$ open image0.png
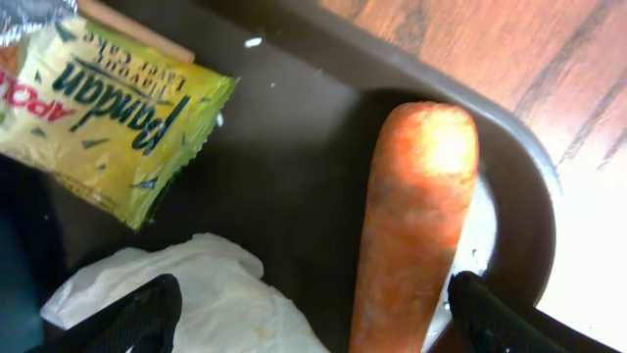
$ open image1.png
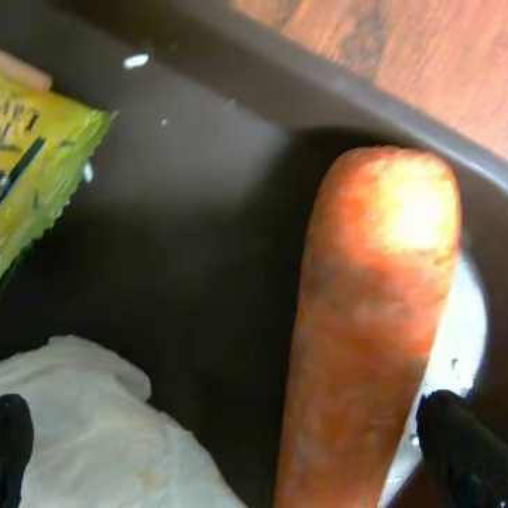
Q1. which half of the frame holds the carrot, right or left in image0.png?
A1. Right

